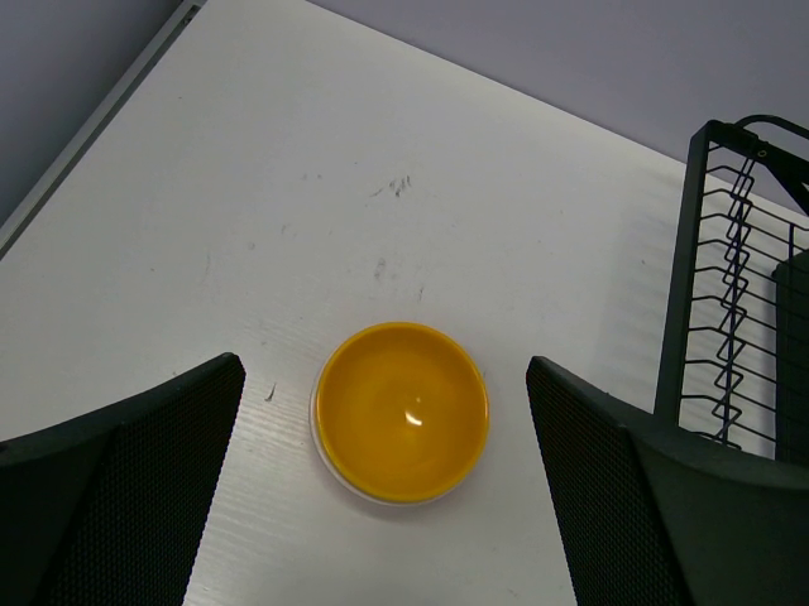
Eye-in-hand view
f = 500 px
how far and which way, in camera directions (left/right, up/down, forward/back), is the yellow bowl at (400,403) from the dish rack at (735,359)? Round it.

31 centimeters to the left, 2 centimeters down, 11 centimeters back

Is the width of the yellow bowl at (400,403) shorter than 5 centimeters? True or false?

False

